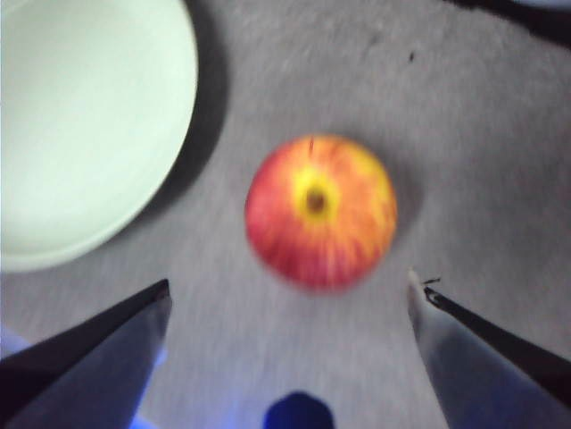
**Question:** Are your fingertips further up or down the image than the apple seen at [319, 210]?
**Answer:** Down.

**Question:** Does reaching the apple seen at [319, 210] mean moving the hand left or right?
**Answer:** Right.

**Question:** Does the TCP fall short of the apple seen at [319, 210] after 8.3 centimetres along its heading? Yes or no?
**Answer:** No.

